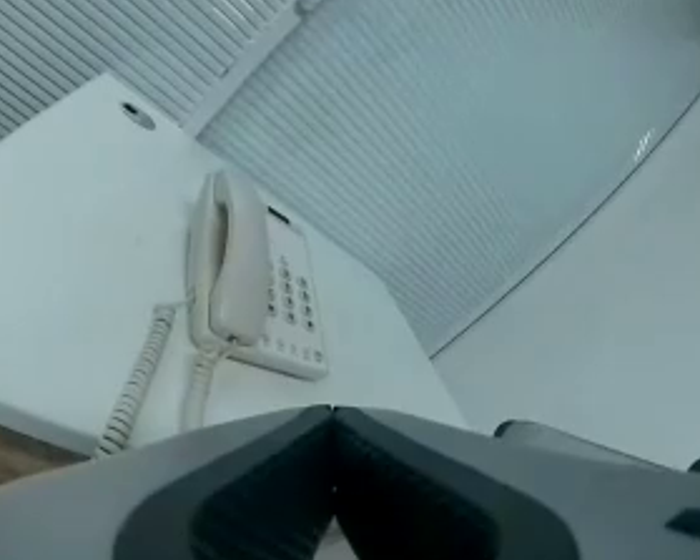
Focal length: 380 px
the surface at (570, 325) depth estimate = 43.8 inches
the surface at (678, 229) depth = 38.7 inches
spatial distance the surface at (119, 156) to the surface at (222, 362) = 11.2 inches
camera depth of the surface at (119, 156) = 15.5 inches
